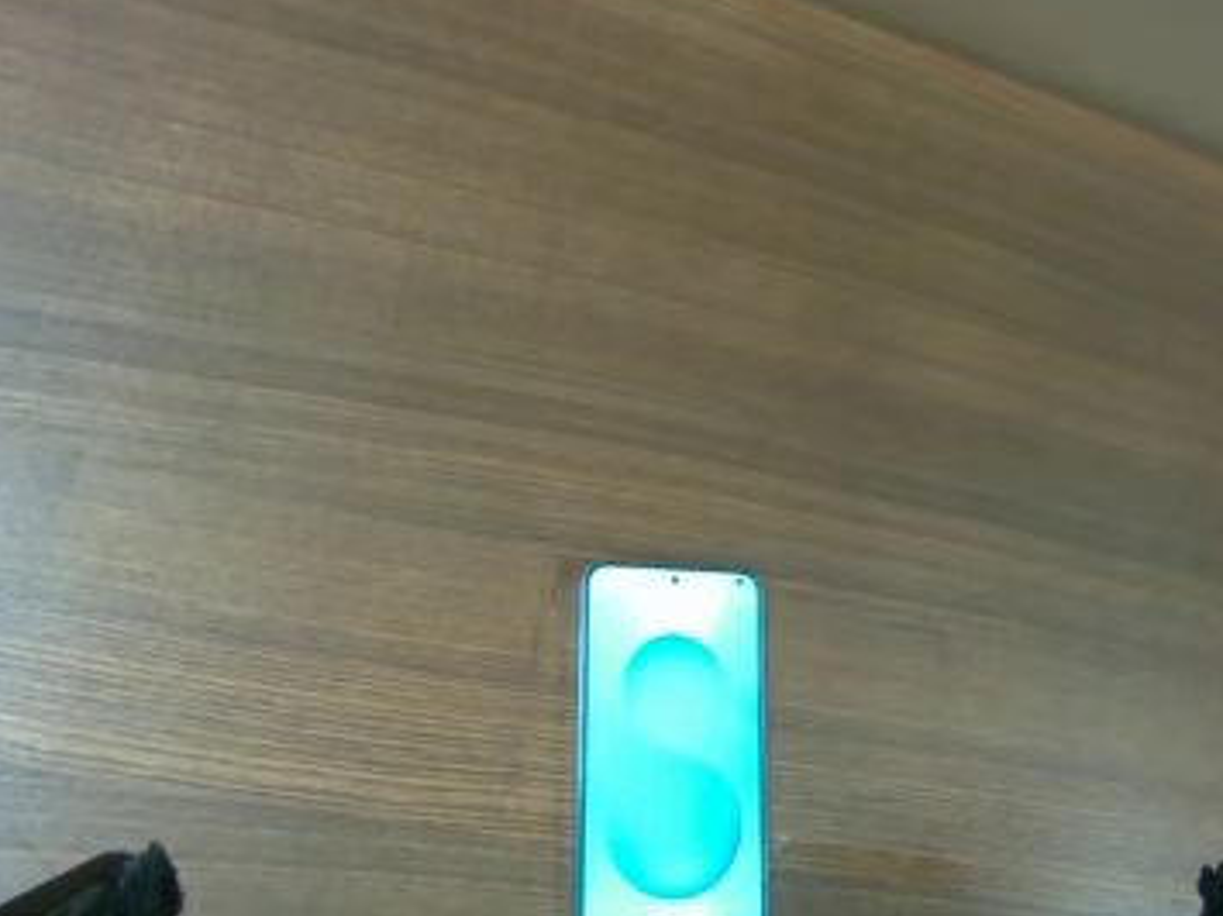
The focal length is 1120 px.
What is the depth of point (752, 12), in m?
0.498
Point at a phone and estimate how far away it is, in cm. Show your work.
Position in the image: (676, 793)
Edge pixels: (580, 771), (766, 771)
Span in pixels = 766 - 580 = 186 px
Actual span ~ 7.0 cm
Depth = focal length * actual span / span in pixels = 1120 * 7.0 / 186 = 42.2 cm
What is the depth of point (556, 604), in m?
0.409
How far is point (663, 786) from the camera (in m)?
0.404
